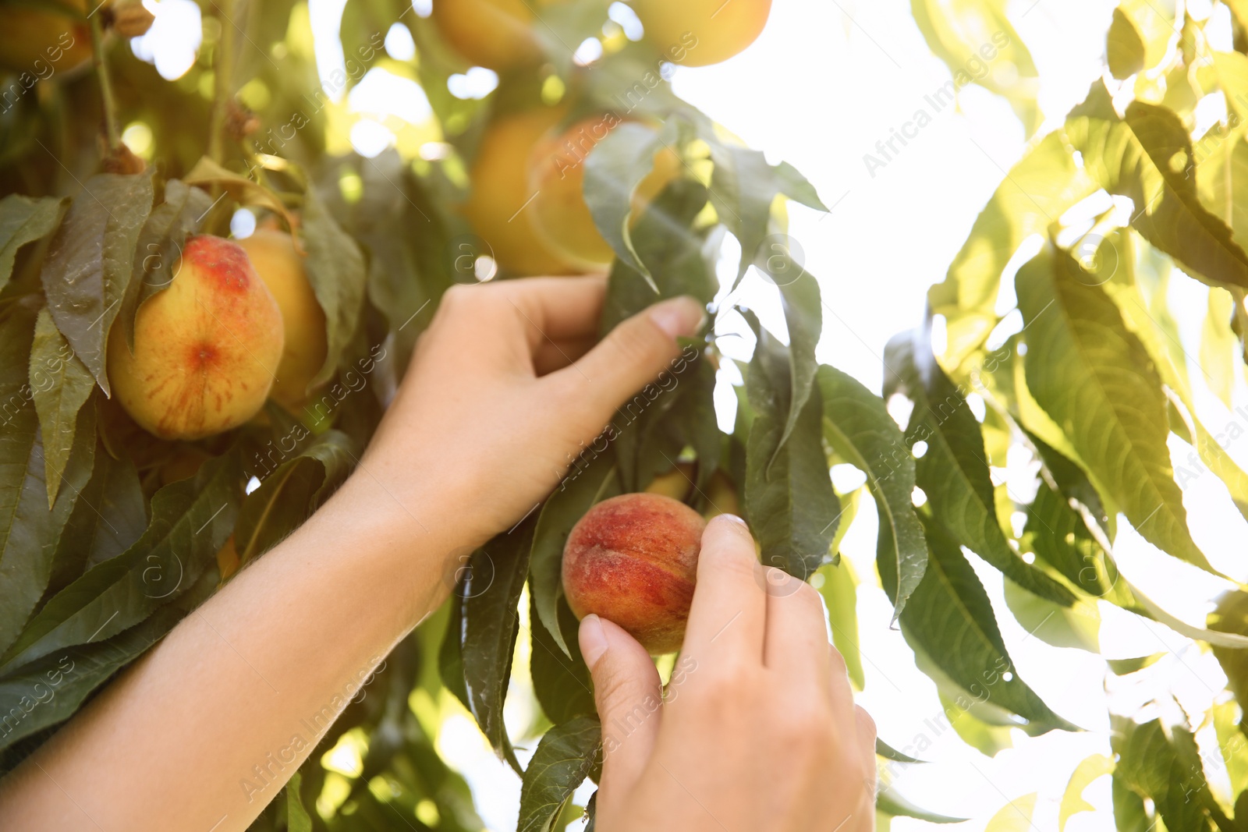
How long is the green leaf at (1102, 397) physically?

about 4.6 inches

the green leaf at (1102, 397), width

about 1.4 inches

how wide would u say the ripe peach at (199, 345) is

about 2.7 inches

